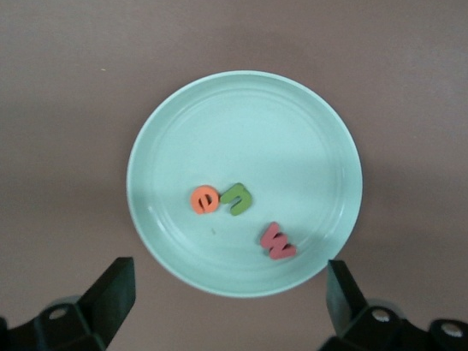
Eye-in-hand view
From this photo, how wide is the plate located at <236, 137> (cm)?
19.9 cm
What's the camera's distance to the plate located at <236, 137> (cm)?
29.1 cm
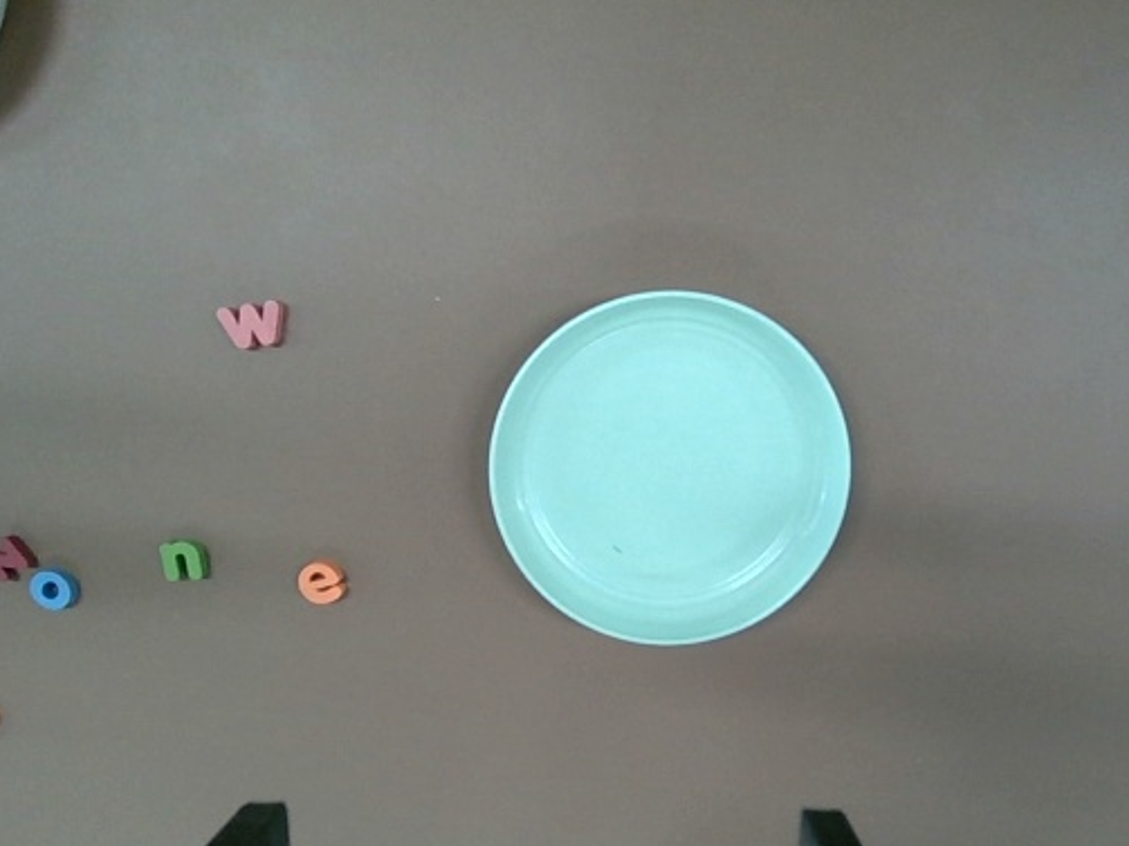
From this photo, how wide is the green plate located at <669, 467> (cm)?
19.9 cm
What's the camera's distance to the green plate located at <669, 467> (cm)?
49.7 cm
